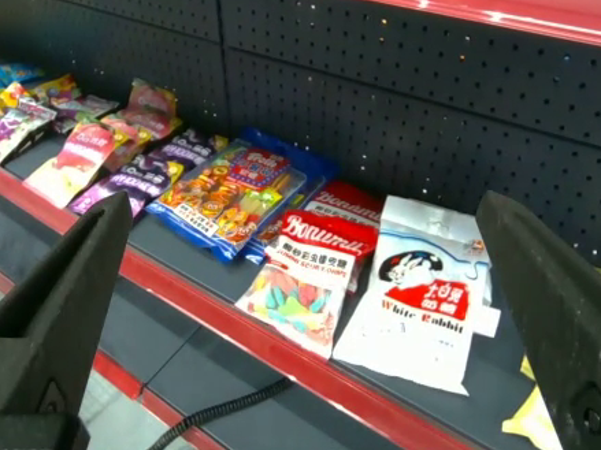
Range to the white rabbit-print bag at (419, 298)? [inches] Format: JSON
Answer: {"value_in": 19.8}
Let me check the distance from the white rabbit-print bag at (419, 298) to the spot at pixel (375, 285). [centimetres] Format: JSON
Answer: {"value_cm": 4.8}
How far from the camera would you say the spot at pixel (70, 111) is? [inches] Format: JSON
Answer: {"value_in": 33.3}
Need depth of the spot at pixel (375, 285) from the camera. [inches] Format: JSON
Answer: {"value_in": 20.2}
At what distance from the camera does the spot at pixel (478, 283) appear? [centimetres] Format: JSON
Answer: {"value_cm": 51.1}
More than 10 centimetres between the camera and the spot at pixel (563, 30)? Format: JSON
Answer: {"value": true}
